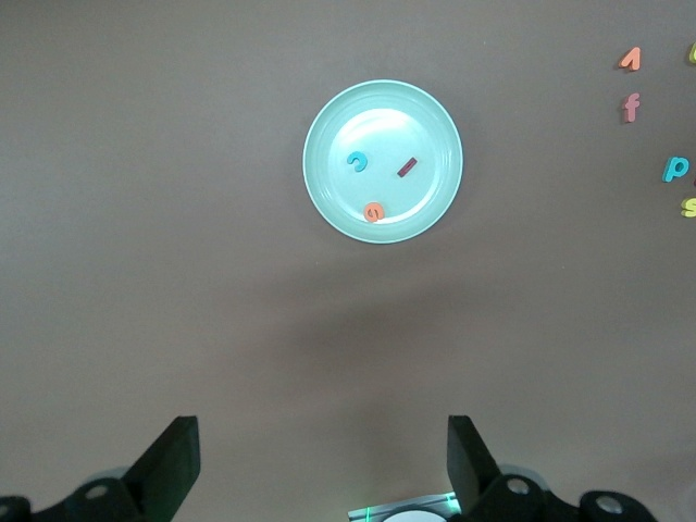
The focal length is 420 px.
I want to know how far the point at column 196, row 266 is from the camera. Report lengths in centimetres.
57.8 cm
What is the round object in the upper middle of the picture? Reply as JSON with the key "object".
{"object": "plate"}
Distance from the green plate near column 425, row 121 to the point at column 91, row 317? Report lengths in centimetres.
53.2 cm
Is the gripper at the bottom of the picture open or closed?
Open
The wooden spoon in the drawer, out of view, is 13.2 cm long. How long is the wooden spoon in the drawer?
13.2 cm
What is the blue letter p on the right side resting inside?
It isn't inside anything; the blue p lies directly on the grey surface.
